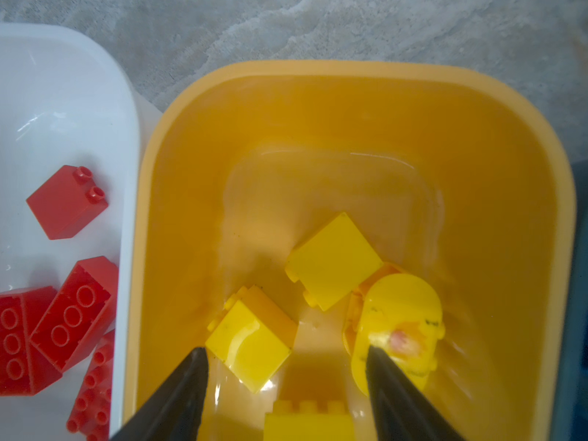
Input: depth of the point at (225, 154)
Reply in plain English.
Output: From the lens, the point at (225, 154) is about 142 mm away.
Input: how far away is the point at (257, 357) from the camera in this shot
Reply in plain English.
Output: The camera sees the point at (257, 357) at a depth of 132 mm.
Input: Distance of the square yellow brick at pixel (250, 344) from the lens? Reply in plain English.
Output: Along the camera's viewing axis, the square yellow brick at pixel (250, 344) is 132 mm out.
